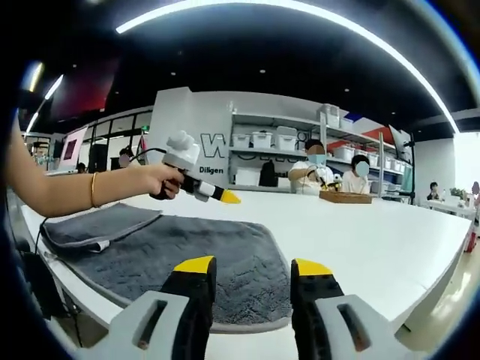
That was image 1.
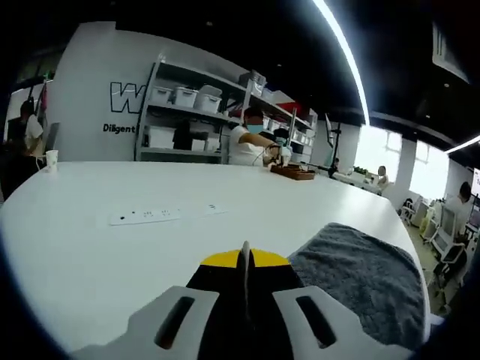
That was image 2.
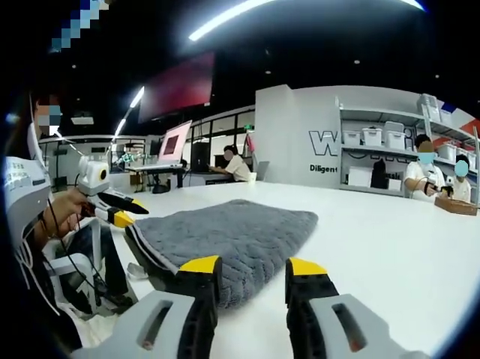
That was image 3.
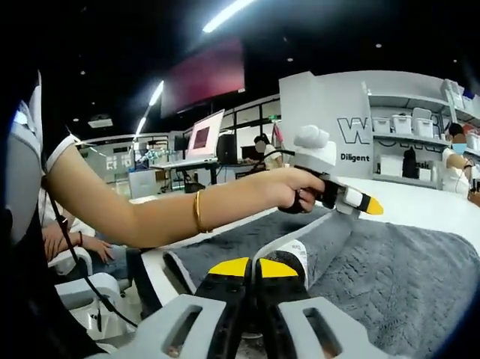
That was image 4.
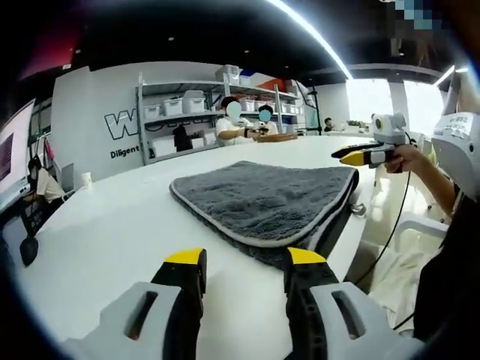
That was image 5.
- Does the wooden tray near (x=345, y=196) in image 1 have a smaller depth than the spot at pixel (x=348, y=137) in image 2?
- Yes.
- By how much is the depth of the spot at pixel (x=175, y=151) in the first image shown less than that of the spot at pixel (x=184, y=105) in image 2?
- 1.480 m.
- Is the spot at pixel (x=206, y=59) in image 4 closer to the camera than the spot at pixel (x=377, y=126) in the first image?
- Yes.
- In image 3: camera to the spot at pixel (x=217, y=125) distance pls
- 4.616 m.
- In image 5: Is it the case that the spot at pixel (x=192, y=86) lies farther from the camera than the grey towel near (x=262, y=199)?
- Yes.
